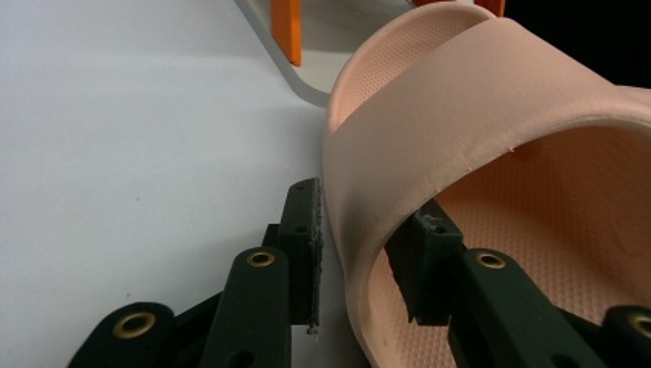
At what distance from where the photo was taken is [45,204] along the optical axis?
127 millimetres

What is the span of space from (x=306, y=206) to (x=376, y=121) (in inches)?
1.39

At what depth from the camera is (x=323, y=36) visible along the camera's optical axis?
0.28 m

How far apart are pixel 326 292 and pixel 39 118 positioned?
15.0 centimetres

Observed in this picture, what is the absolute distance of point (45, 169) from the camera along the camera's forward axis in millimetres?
135

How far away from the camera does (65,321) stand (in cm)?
10.6

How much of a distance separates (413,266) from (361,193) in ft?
0.08

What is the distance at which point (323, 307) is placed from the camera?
0.13 m

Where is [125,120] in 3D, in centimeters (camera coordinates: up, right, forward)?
(3.2, -10.0, 16.5)

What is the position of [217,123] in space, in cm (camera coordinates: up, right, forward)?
(3.4, -6.0, 18.4)

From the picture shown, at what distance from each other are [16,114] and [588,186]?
0.24 m

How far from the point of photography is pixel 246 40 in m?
0.25

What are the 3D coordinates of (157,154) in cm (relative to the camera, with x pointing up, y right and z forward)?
(1.4, -8.0, 15.8)

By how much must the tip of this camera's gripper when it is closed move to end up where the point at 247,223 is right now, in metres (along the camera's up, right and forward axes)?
(-0.010, -0.044, 0.036)

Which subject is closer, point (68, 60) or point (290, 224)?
point (290, 224)

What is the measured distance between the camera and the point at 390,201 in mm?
82

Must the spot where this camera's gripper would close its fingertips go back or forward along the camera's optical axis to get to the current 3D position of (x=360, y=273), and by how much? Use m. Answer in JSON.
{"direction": "back", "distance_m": 0.027}

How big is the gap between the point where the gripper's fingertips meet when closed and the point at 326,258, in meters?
0.04

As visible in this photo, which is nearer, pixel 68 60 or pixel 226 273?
pixel 226 273

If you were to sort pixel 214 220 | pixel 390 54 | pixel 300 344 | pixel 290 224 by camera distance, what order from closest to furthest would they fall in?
pixel 290 224
pixel 300 344
pixel 214 220
pixel 390 54

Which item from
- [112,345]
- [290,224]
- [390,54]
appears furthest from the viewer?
[390,54]

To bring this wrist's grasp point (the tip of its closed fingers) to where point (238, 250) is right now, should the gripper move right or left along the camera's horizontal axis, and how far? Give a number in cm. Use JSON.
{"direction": "left", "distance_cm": 4.6}

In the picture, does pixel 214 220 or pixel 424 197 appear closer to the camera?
pixel 424 197

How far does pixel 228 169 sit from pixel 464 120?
118 millimetres

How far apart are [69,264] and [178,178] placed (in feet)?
0.17

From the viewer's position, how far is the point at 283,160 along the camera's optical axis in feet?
0.60

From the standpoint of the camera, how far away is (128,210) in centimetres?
13.6
